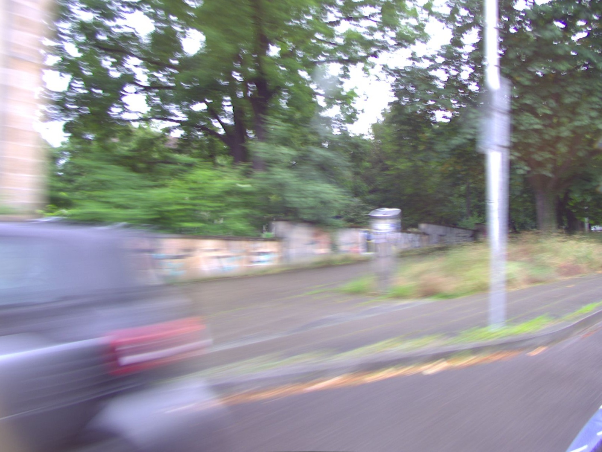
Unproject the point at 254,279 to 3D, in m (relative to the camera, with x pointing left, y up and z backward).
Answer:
(1.21, -1.35, -9.86)

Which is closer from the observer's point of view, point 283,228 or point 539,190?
point 283,228

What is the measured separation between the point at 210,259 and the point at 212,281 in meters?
0.67

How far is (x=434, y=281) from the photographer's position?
7.33 metres

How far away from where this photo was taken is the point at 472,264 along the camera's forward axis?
8.04 meters

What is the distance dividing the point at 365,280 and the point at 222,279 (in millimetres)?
3752

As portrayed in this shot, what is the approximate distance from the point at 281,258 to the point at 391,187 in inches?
643

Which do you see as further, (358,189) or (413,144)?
(358,189)

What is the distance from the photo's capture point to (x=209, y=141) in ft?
89.0

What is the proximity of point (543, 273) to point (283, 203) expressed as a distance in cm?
744

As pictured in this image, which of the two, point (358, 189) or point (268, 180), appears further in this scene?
point (358, 189)

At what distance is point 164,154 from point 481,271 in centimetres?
2233

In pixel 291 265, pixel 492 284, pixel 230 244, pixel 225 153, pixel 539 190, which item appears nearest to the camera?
pixel 492 284

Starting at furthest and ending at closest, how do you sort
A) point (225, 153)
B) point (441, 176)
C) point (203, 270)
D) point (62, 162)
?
point (62, 162), point (225, 153), point (441, 176), point (203, 270)

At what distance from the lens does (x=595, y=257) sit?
37.3 ft

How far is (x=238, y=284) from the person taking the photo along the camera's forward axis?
895 centimetres

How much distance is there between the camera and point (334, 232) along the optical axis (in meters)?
13.9

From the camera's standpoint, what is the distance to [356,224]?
15357 mm

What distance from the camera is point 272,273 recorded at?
36.2ft

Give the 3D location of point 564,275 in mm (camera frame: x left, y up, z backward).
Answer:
(-6537, -1190, -9066)

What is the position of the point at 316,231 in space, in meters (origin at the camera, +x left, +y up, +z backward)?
(-0.55, -0.17, -13.27)

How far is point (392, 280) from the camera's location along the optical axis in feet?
25.4

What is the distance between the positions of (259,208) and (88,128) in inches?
769
